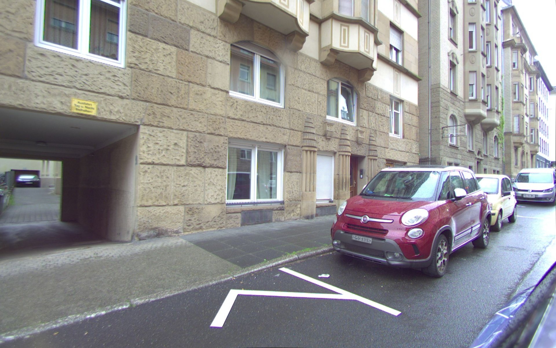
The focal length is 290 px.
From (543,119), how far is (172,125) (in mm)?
55336

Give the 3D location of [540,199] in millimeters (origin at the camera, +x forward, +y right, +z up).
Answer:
(13892, 12862, -1319)

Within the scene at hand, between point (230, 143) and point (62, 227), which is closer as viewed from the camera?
point (230, 143)

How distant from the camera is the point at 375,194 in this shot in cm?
510

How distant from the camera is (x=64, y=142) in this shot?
9301 mm

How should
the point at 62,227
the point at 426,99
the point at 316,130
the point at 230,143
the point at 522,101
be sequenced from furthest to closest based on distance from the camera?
the point at 522,101
the point at 426,99
the point at 62,227
the point at 316,130
the point at 230,143

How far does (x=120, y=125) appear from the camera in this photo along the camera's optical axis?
6266 millimetres

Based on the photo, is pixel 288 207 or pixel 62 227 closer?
pixel 288 207

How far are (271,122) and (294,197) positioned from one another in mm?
2258

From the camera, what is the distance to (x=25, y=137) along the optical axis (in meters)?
8.31

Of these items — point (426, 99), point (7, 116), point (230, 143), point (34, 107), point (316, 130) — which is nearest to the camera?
point (34, 107)

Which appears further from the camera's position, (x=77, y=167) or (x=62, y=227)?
(x=77, y=167)

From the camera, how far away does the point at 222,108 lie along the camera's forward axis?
7094 millimetres

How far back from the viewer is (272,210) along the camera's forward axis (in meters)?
8.16

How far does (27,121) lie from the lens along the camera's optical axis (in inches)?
234

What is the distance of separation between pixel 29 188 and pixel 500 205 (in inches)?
1331

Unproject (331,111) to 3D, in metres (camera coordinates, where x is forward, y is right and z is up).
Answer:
(10.78, 2.15, 2.13)

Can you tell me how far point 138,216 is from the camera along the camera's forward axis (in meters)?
5.81

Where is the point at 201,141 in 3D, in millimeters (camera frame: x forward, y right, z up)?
(6741, -1711, 651)

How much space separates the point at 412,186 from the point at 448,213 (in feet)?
8.96

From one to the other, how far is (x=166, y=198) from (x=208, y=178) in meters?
1.06

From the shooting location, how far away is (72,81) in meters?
5.12

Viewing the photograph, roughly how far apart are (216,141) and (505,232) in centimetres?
770
